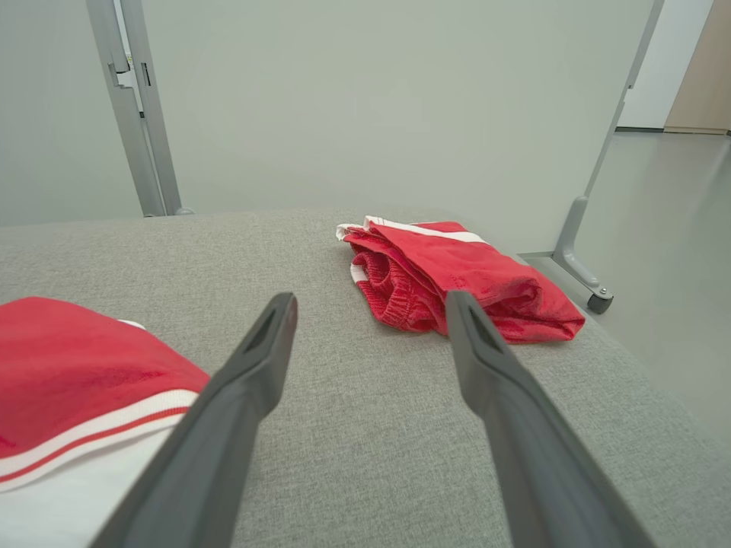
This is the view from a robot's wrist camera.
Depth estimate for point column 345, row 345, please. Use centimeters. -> 26.6 centimeters
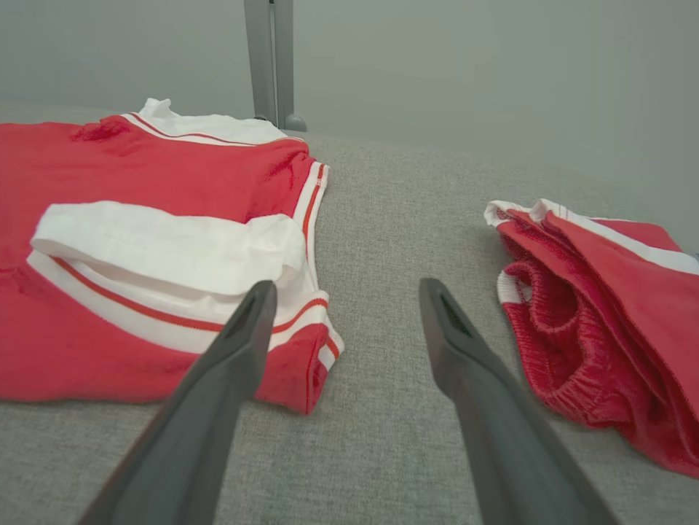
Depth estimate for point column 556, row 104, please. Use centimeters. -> 57.9 centimeters
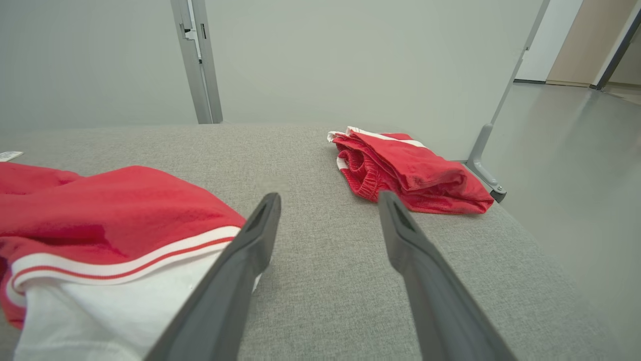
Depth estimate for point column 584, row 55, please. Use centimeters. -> 291.4 centimeters
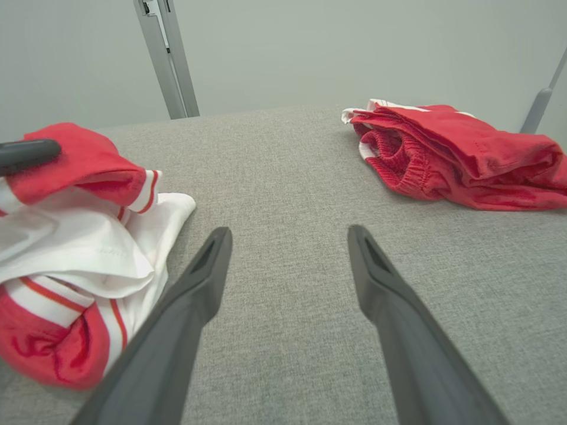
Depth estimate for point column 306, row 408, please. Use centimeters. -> 14.0 centimeters
